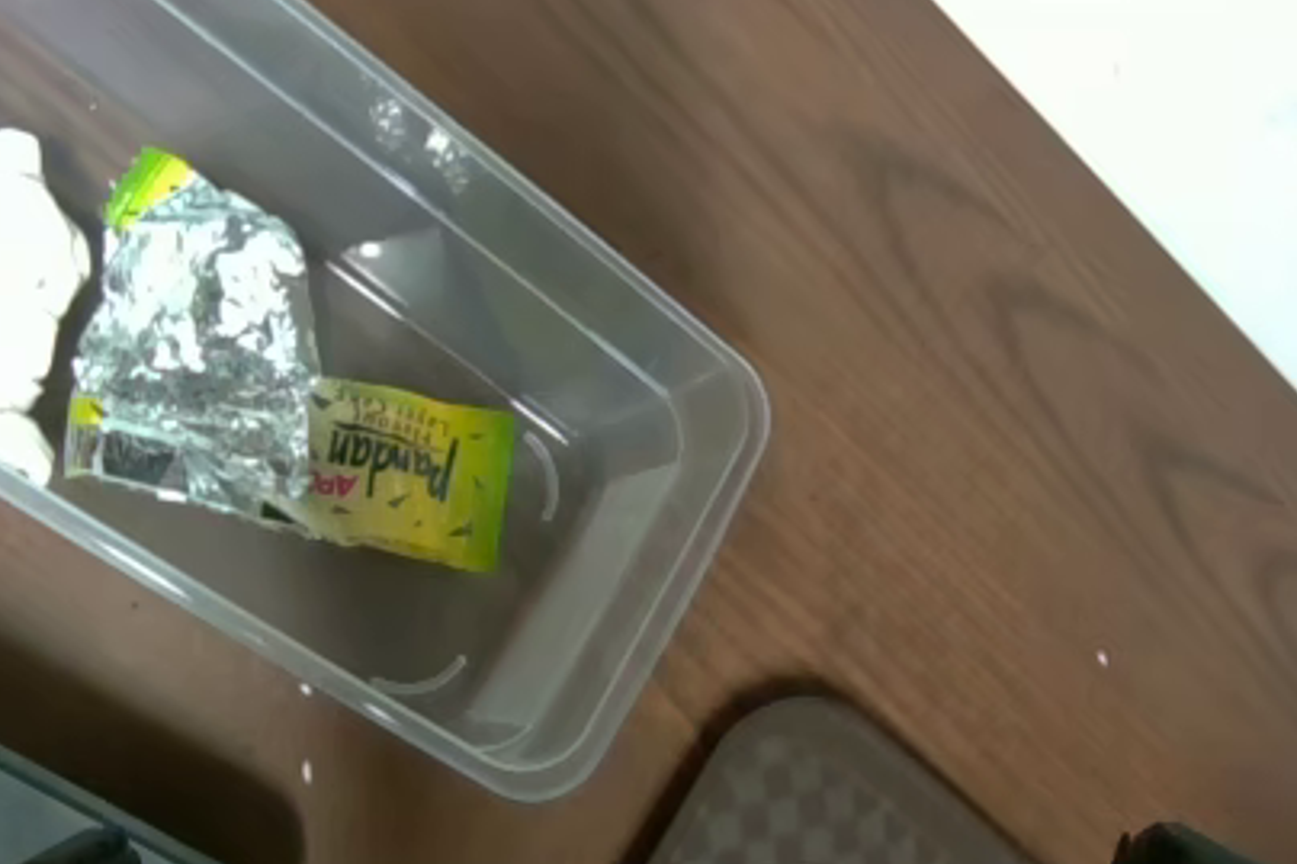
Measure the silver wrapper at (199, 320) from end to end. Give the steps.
Physical size: about 8.8 cm
Edge pixels: (185, 500), (211, 186)
Size in pixels = sqrt((211 - 185)^2 + (500 - 186)^2) = 315 px
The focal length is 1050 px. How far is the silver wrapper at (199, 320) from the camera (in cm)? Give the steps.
Depth = focal length * physical size / size in pixels = 1050 * 8.8 / 315 = 29.3 cm
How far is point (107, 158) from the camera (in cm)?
31.7
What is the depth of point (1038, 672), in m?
0.445
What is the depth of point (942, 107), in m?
0.475
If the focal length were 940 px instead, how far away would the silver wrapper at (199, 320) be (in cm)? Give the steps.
Depth = focal length * physical size / size in pixels = 940 * 8.8 / 315 = 26.3 cm
